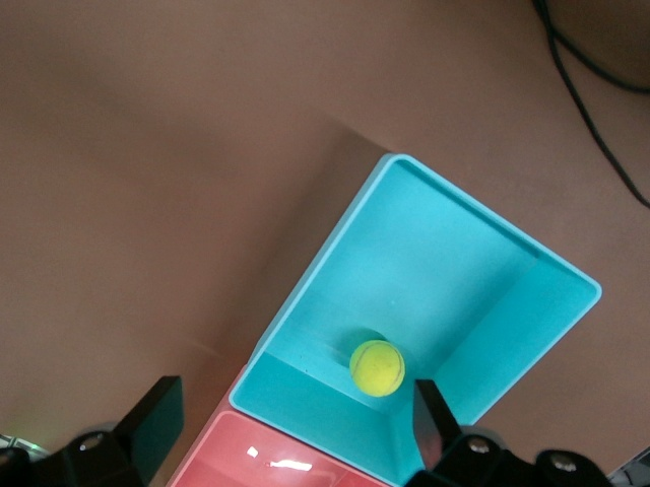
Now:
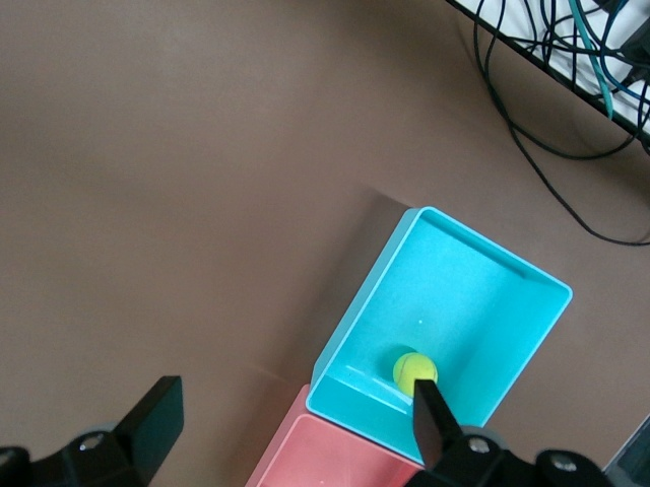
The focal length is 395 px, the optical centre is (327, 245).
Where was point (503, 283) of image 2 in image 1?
[507, 262]
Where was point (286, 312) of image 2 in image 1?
[220, 279]
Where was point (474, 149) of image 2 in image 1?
[490, 69]
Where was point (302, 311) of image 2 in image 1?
[240, 279]
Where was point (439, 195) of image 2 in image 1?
[431, 136]
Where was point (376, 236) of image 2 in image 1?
[339, 189]
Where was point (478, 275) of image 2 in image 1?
[475, 249]
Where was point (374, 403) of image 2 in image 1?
[328, 392]
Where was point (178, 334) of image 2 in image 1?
[88, 294]
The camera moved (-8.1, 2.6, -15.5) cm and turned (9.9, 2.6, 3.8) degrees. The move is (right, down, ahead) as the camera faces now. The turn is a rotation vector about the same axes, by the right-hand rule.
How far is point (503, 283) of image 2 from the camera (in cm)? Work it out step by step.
In image 1: (507, 262)
Lens distortion: small
Corrected for the turn = (507, 262) rotated by (-9.9, -2.6, -3.8) degrees = (492, 319)
Shift in y = 319 - 283 = 36 px
Pixels from centre = 319 - 245 = 74 px
Depth = (focal length * move down - pixels from centre * move ahead) / shift = (395 * 2.6 - 74 * (-15.5)) / 36 = (1027 - (-1147)) / 36 = 2174 / 36 = 60.4 cm
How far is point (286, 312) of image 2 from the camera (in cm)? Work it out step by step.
In image 1: (220, 279)
Lens distortion: small
Corrected for the turn = (220, 279) rotated by (-9.9, -2.6, -3.8) degrees = (202, 359)
Shift in x = 202 - 286 = -84 px
Pixels from centre = 202 - 327 = -125 px
Depth = (focal length * move right - pixels from centre * move ahead) / shift = (395 * (-8.1) - (-125) * (-15.5)) / (-84) = (-3199.5 - 1937.5) / (-84) = -5137 / (-84) = 61.2 cm
